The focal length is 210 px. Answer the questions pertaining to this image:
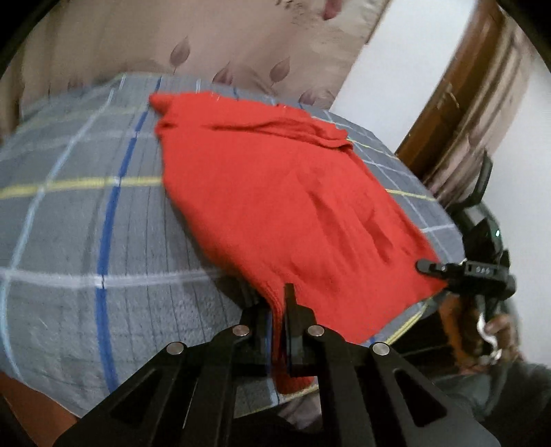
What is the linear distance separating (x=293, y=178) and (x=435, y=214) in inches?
18.22

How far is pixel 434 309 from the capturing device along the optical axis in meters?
0.230

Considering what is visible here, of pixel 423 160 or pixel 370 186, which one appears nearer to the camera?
pixel 370 186

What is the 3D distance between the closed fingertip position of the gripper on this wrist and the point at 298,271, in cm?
3.9

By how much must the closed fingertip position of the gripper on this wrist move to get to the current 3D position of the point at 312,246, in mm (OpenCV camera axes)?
(33, -23, 56)

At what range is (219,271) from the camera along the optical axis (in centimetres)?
15.4

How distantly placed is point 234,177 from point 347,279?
0.153 metres

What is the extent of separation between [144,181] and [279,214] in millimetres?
143

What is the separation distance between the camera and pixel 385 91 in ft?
2.033

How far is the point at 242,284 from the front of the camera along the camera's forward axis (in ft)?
0.505

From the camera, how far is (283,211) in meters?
0.206

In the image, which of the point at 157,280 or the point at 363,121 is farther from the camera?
the point at 363,121

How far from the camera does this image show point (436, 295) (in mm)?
241

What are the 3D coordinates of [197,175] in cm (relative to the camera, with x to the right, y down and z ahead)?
(-8.1, -5.9, 20.2)

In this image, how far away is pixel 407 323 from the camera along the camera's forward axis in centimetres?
19.2

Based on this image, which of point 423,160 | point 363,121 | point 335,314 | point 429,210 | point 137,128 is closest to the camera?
point 335,314

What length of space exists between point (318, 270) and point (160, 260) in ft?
0.410

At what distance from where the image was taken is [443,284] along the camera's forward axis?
9.22 inches

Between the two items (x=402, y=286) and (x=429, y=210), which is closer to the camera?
(x=402, y=286)

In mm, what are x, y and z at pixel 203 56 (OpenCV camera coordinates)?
(-194, -471, 396)

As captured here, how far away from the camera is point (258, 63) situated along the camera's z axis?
44.8cm

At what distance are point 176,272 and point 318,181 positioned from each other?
0.207 metres

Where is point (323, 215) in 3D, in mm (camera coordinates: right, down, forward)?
(51, -18, 222)

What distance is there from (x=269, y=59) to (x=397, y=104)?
0.597 meters

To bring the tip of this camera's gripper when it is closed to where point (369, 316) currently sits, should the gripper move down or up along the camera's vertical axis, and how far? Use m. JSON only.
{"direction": "down", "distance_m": 0.040}

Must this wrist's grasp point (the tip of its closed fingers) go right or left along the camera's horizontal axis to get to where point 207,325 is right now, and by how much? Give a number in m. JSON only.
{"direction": "left", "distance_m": 0.045}

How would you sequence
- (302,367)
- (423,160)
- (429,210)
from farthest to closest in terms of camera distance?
1. (423,160)
2. (429,210)
3. (302,367)
